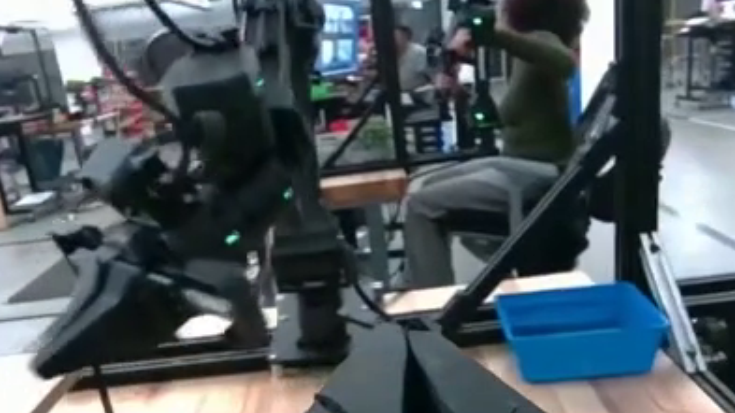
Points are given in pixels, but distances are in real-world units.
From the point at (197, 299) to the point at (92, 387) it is 43.7cm.
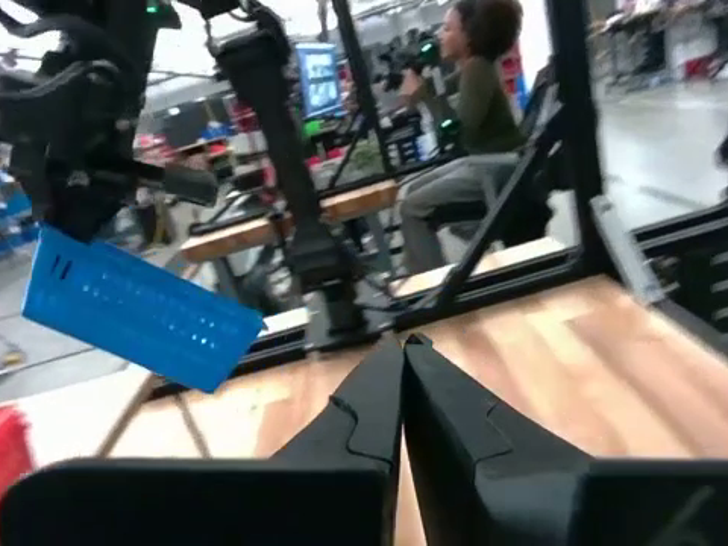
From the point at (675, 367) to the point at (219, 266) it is 155.0cm.
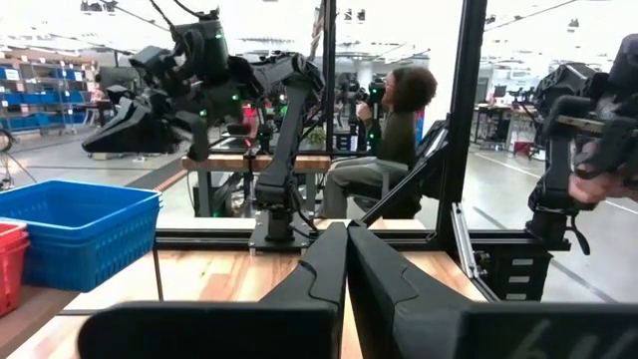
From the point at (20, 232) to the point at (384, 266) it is 33.2cm.
